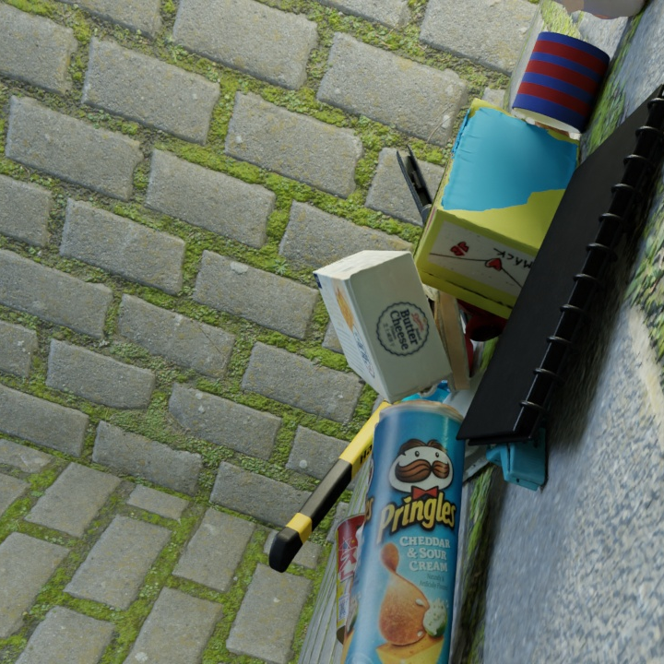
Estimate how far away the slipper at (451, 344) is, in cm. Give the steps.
Edges: (435, 288), (463, 390)
True size across the view ≈ 10.2 cm
Apparent size = √((463 − 435)² + (390 − 288)²) = 106 px
Focal length ≈ 850 px
Depth = focal length × true size / apparent size = 850 × 10.2 / 106 = 81.8 cm
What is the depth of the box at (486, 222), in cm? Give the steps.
Edges: (533, 123), (460, 300)
True size across the view ≈ 17.1 cm
Apparent size = √((533 − 460)² + (300 − 123)²) = 191 px
Depth = focal length × true size / apparent size = 850 × 17.1 / 191 = 76.1 cm
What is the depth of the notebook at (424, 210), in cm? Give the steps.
Edges: (401, 151), (471, 319)
True size across the view ≈ 22.3 cm
Apparent size = √((471 − 401)² + (319 − 151)²) = 182 px
Depth = focal length × true size / apparent size = 850 × 22.3 / 182 = 104.1 cm
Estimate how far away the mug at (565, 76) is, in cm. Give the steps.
Edges: (576, 38), (544, 123)
True size across the view ≈ 9.2 cm
Apparent size = √((576 − 544)² + (123 − 38)²) = 91 px
Depth = focal length × true size / apparent size = 850 × 9.2 / 91 = 85.9 cm
